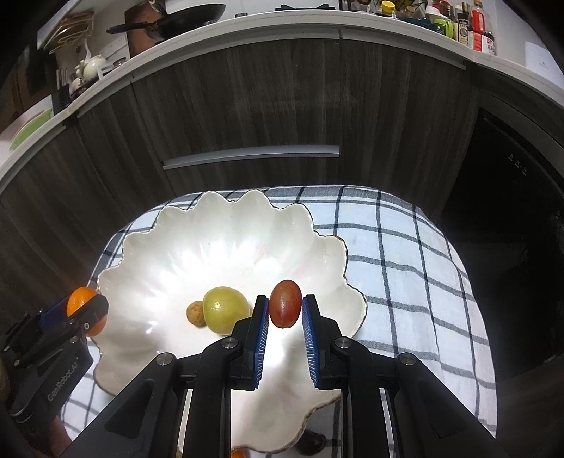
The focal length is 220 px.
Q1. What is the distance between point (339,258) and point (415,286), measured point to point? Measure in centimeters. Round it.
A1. 11 cm

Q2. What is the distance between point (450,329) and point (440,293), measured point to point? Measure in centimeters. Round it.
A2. 5 cm

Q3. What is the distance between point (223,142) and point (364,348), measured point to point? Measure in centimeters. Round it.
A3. 64 cm

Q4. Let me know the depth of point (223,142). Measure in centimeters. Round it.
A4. 57 cm

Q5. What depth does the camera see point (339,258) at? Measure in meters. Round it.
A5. 0.19 m

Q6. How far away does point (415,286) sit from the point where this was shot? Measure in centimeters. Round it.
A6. 22 cm

